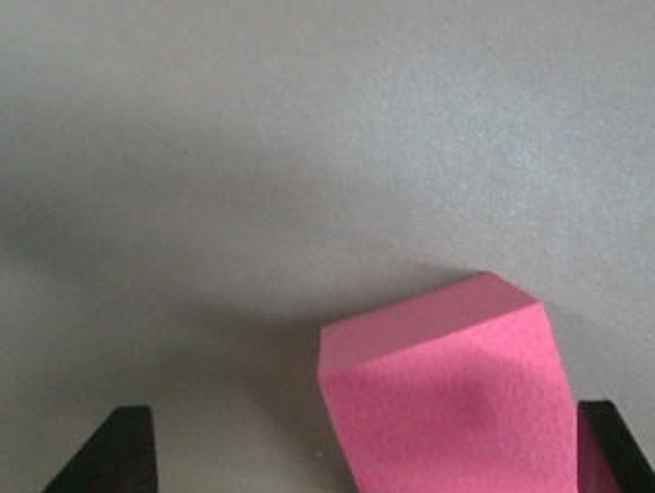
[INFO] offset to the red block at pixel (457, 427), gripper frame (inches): right: 0.9 / down: 0.6 / forward: 0.8
